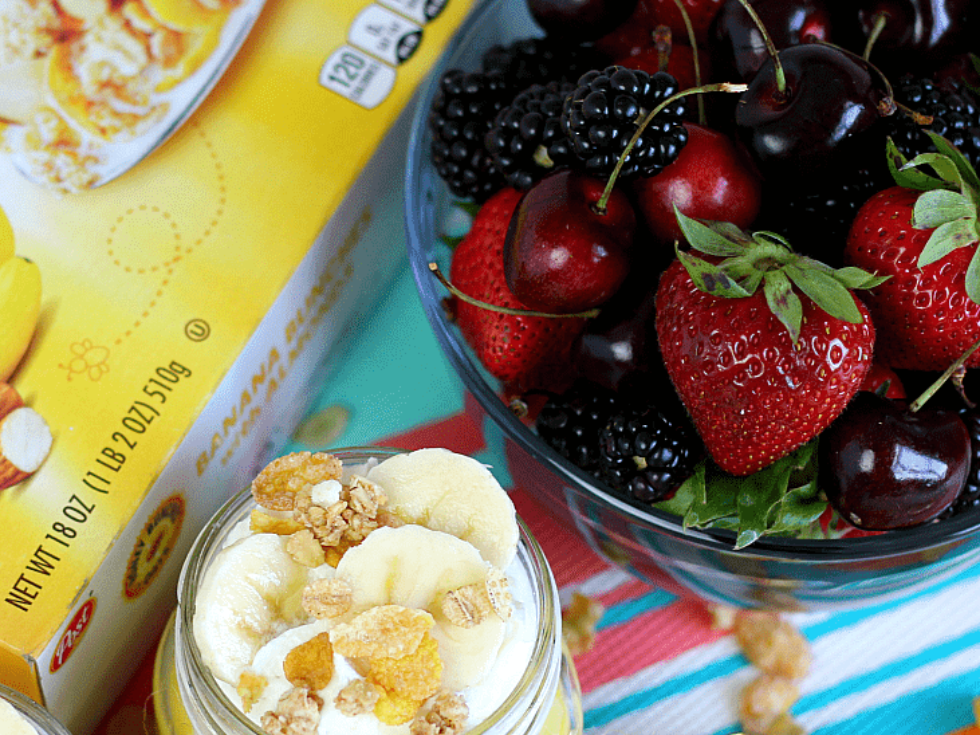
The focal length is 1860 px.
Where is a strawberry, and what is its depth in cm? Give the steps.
Pixel: (759, 344)
Edges: (720, 224), (794, 449)
Apparent size = sqrt((794 - 720)**2 + (449 - 224)**2) = 237 px
Actual size ~ 4.5 cm
Depth = focal length * actual size / apparent size = 1860 * 4.5 / 237 = 35.3 cm
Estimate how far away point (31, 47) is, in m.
0.441
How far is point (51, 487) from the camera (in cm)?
39.0
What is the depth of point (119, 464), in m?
0.393
